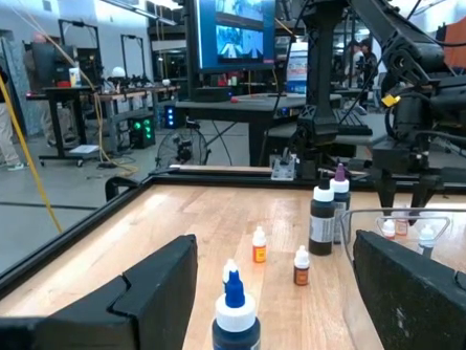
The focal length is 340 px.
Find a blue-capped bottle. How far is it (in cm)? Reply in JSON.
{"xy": [237, 323], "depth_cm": 22.7}
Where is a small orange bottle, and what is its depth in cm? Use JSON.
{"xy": [258, 236], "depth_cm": 46.6}
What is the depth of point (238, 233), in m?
0.548
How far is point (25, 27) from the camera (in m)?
4.830
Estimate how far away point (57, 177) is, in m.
3.470
